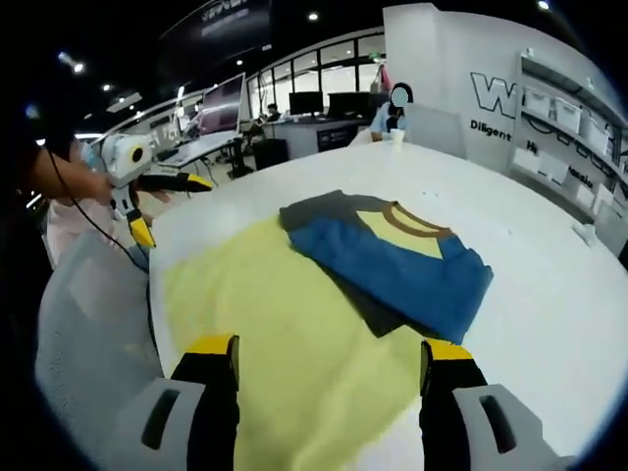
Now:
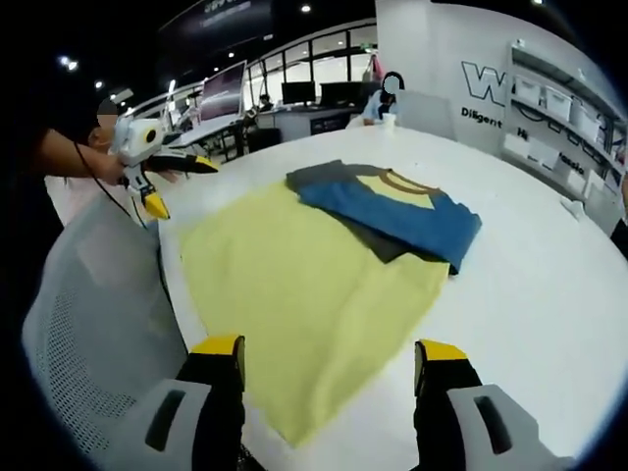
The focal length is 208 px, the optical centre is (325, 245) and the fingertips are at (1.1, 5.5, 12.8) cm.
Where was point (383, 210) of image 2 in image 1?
[383, 263]
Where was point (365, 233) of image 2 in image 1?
[359, 296]
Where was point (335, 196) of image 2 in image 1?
[330, 244]
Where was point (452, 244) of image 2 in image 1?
[456, 316]
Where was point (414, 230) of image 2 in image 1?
[415, 292]
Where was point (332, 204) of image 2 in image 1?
[326, 255]
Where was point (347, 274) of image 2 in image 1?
[334, 350]
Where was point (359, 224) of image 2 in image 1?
[353, 285]
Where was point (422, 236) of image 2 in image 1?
[423, 303]
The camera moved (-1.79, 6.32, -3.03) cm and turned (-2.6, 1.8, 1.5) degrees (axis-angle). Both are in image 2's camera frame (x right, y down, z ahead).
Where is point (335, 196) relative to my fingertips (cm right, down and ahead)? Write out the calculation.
Same point in image 1: (330, 244)
Lens distortion: small
Without the rotation = (330, 244) rotated by (2.6, -1.8, -1.5) degrees = (323, 235)
Shift in y = 235 - 196 = 39 px
Pixels from centre = 235 - 245 = -10 px
Depth = (focal length · move down - pixels from centre · move ahead) / shift = (208 · 6.32 - (-10) · (-3.03)) / 39 = (1314.56 - 30.3) / 39 = 1284.26 / 39 = 32.9 cm
Right of the camera = (x - centre x) · depth / focal length = (335 - 325) · 32.9 / 208 = 1.6 cm
Down from the camera = (y - centre y) · depth / focal length = (196 - 245) · 32.9 / 208 = -7.8 cm
From the fingertips = (right, down, depth) - fingertips = (1.6, -7.8, 32.9) - (1.1, 5.5, 12.8) = (0.5, -13.3, 20.1) cm
Between the fingers? no
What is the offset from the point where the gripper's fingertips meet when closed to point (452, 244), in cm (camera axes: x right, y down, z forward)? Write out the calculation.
Same point in image 1: (456, 316)
Lens distortion: too large to triangulate
Estimated depth ≈ 21.8 cm
Right of the camera ≈ 15.4 cm
Down from the camera ≈ -0.1 cm
From the fingertips = (right, down, depth) - fingertips = (15.4, -0.1, 21.8) - (1.1, 5.5, 12.8) = (14.3, -5.6, 9.0) cm
Between the fingers? no
